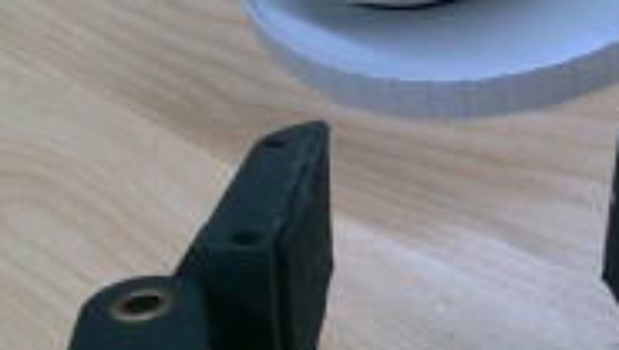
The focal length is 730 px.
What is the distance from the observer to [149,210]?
0.708 ft

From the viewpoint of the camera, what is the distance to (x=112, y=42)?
0.881ft

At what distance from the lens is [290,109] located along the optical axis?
0.734 feet

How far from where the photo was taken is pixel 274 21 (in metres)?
0.229

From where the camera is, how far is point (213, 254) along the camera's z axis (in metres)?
0.077

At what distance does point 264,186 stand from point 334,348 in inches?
3.65

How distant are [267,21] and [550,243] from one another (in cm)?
11.1

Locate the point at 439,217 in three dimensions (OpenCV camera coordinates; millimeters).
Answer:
(34, 11, 186)

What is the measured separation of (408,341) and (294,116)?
82 mm

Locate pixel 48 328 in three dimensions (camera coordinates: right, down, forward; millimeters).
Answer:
(-66, 40, 202)

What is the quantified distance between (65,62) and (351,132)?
0.379ft

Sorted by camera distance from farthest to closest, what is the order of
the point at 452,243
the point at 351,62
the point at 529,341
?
the point at 351,62 > the point at 452,243 > the point at 529,341

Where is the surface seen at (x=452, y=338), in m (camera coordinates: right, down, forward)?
(0.033, 0.037, 0.166)

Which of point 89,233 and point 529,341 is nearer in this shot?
point 529,341

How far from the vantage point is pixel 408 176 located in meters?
0.196

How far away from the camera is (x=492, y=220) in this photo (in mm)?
180

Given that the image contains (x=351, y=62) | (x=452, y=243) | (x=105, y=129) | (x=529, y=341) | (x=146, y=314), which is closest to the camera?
(x=146, y=314)

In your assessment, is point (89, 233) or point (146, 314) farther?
point (89, 233)

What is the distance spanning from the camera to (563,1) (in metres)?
0.199

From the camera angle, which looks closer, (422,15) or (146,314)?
(146,314)

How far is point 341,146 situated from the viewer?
0.210m

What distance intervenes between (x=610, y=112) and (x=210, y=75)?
12.6cm
